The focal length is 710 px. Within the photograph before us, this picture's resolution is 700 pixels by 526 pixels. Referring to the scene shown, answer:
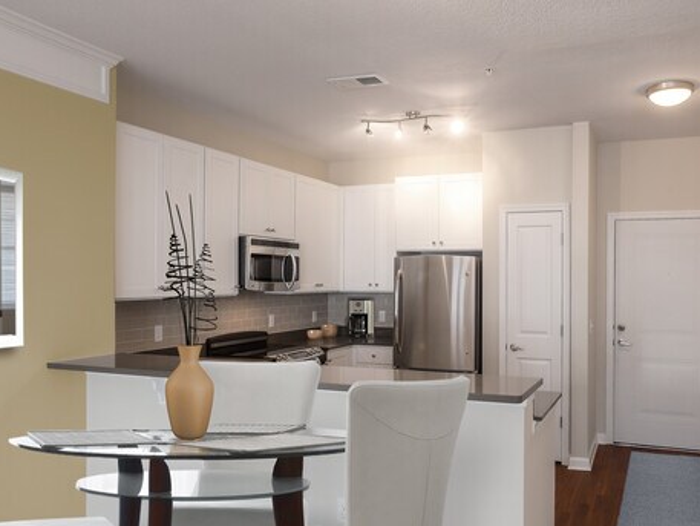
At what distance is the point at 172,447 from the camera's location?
207 centimetres

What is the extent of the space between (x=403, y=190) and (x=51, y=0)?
3470mm

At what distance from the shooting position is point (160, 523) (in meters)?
2.20

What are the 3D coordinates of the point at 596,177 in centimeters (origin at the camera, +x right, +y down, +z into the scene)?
(203, -71, 583)

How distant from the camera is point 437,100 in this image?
4.48m

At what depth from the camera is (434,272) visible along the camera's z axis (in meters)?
5.49

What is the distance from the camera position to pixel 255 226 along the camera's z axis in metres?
5.06

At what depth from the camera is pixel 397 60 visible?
3.70 meters

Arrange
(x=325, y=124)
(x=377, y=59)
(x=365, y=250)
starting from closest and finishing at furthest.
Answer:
1. (x=377, y=59)
2. (x=325, y=124)
3. (x=365, y=250)

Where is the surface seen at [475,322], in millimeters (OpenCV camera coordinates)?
(973, 463, 5484)

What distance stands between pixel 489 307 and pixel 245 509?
11.0 ft

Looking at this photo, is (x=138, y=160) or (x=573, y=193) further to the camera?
(x=573, y=193)

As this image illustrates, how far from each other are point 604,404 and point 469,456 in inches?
141

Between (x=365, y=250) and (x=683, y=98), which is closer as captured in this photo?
(x=683, y=98)

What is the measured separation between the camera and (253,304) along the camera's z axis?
5623 mm

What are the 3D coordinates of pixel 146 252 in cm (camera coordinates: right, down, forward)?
(-112, -6, 397)

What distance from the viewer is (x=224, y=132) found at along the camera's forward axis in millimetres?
5256

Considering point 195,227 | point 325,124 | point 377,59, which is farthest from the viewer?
point 325,124

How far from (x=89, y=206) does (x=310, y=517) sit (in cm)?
184

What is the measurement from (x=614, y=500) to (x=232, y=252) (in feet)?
9.64

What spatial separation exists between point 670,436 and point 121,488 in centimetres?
488

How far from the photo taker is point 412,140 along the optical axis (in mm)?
5722

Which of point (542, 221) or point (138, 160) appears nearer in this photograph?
point (138, 160)
